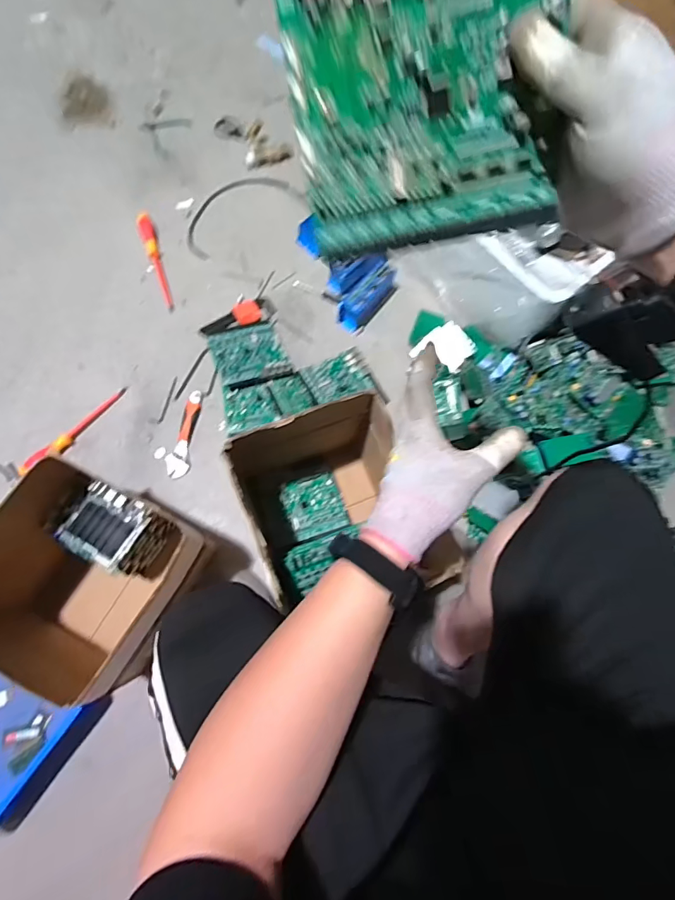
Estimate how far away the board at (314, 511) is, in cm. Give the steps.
Edges: (303, 478), (323, 535)
True size across the line of sight ~ 12.2 cm
Size in the image = sqrt((323 - 303)**2 + (535 - 478)**2) = 60 px
Focal length ~ 470 px
Depth = focal length * true size / size in the image = 470 * 12.2 / 60 = 95.6 cm
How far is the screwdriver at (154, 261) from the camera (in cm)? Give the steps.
Edges: (141, 213), (171, 311)
True size across the line of sight ~ 23.4 cm
Size in the image = sqrt((171 - 141)**2 + (311 - 213)**2) = 102 px
Depth = focal length * true size / size in the image = 470 * 23.4 / 102 = 107.8 cm
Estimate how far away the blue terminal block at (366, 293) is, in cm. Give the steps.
Edges: (339, 322), (394, 273)
True size across the line of sight ~ 17.1 cm
Size in the image = sqrt((394 - 339)**2 + (322 - 273)**2) = 74 px
Depth = focal length * true size / size in the image = 470 * 17.1 / 74 = 108.6 cm
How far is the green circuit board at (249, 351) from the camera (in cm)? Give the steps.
Edges: (214, 365), (282, 346)
True size across the line of sight ~ 15.4 cm
Size in the image = sqrt((282 - 214)**2 + (365 - 346)**2) = 71 px
Depth = focal length * true size / size in the image = 470 * 15.4 / 71 = 101.9 cm
